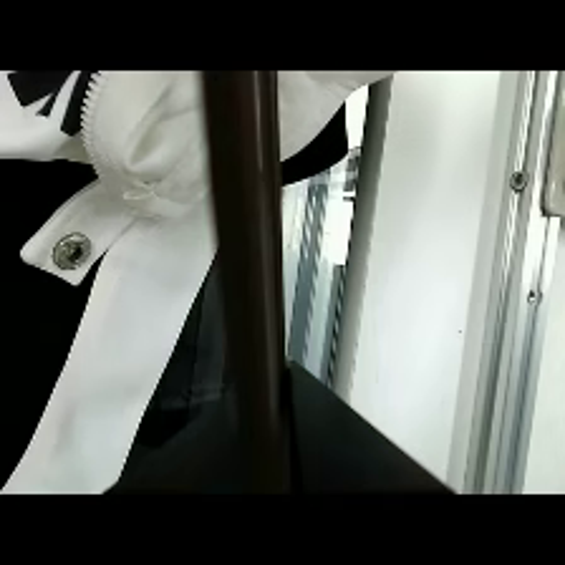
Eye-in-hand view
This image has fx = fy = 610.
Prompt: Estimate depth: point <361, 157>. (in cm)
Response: Approximately 26 centimeters

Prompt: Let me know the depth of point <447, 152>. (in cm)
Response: Approximately 28 centimeters

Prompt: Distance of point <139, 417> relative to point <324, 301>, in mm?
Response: Approximately 91 millimeters

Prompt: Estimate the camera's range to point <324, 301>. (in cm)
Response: Approximately 26 centimeters

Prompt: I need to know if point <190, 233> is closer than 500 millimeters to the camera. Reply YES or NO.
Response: YES

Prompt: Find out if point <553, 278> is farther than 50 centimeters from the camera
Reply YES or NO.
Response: NO

